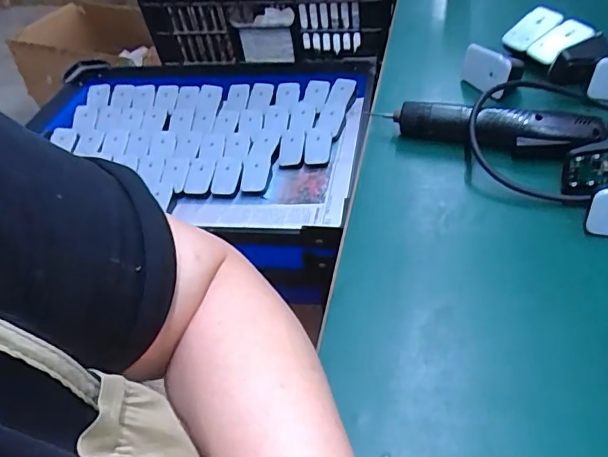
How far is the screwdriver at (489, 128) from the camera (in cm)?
48.5
